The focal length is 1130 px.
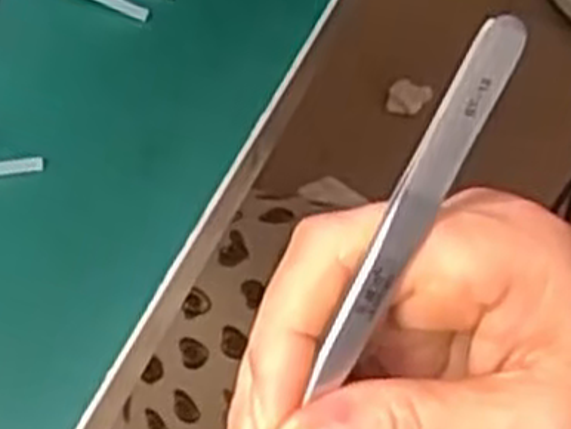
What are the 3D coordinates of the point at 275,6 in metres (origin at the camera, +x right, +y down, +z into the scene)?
(-0.003, -0.060, 0.326)

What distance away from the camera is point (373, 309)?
0.240m

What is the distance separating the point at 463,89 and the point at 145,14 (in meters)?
0.127

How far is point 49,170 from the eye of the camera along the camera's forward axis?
0.977ft

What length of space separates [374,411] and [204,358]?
12.34 inches

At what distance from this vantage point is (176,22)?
32.4 cm

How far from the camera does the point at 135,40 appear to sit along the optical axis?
12.68 inches

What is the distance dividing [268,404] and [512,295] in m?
0.057

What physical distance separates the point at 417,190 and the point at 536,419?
5.5 centimetres

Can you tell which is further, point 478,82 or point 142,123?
point 142,123

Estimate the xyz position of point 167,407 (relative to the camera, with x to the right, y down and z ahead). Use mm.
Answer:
(-59, 96, 558)

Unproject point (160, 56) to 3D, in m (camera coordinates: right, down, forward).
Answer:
(-0.036, -0.045, 0.320)

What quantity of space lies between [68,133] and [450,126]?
0.392 feet

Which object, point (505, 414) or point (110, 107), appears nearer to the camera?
point (505, 414)

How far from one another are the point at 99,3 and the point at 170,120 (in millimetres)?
42

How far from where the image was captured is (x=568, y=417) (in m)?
0.240

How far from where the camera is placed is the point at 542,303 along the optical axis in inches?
9.50

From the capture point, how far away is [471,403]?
0.800 ft

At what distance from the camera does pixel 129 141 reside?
1.012 feet

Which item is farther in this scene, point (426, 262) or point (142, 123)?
point (142, 123)

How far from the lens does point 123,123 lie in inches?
12.20
